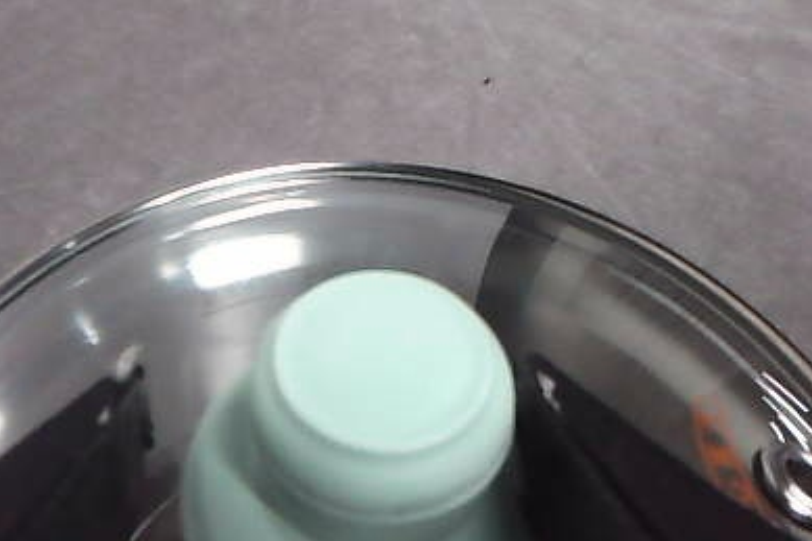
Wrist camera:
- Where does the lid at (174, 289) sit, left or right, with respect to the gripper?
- It's left for the lid at (174, 289).
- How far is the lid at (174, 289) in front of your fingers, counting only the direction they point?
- Estimated 2.1in.
